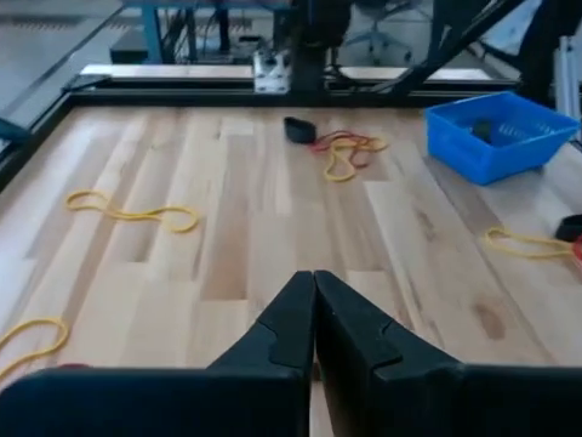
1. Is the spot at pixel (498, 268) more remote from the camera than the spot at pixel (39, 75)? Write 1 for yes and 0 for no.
0
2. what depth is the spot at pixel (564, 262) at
37.4 cm
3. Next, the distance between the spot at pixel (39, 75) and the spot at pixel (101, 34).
99.3 cm
